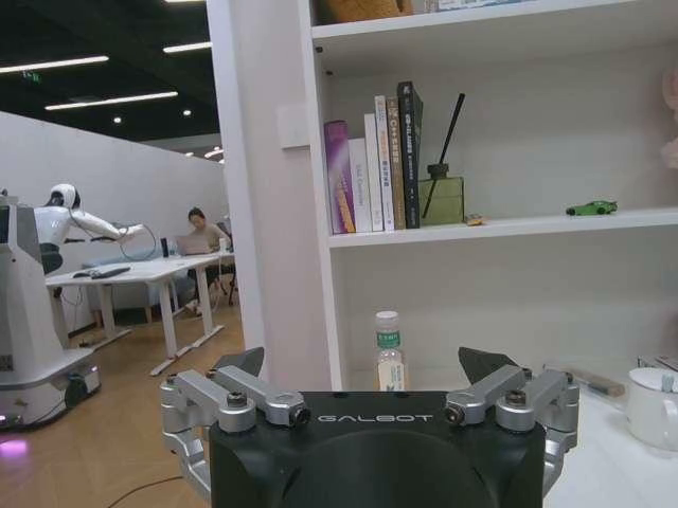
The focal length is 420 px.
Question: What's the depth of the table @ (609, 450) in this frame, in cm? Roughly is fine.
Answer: ~63 cm

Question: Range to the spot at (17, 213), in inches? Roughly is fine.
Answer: ~92 in

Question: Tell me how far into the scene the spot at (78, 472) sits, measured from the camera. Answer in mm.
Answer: ~1965 mm

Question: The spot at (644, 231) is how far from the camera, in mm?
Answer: ~895 mm

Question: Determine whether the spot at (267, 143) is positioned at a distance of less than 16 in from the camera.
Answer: no

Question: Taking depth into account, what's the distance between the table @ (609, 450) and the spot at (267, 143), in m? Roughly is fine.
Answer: ~0.87 m

